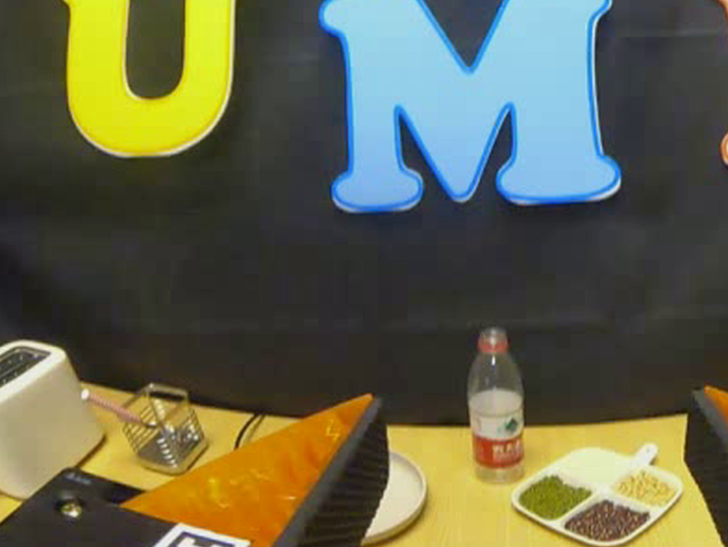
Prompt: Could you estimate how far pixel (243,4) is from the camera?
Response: 69.6 cm.

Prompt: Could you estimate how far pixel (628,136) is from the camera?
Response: 62.5 cm.

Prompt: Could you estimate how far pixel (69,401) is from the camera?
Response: 74.1 cm.

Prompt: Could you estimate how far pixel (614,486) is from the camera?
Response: 60.9 cm.

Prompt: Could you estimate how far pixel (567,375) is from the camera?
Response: 75.9 cm.

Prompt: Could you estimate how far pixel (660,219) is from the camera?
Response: 64.9 cm.

